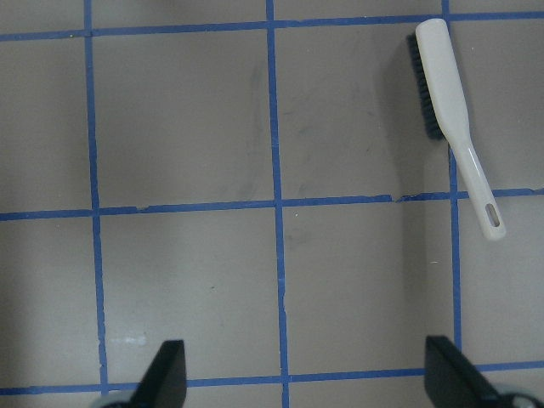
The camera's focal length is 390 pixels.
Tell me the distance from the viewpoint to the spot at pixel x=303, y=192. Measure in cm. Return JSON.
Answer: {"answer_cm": 52.7}
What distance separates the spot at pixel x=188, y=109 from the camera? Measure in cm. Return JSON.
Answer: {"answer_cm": 52.1}
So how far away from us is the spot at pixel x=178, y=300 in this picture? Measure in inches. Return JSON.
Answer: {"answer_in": 20.9}
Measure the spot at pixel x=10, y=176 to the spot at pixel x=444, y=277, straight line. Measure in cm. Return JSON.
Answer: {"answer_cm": 59.4}
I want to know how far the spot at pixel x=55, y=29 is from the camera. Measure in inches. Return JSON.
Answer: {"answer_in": 20.3}
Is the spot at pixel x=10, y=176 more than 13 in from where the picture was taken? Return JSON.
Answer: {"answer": true}
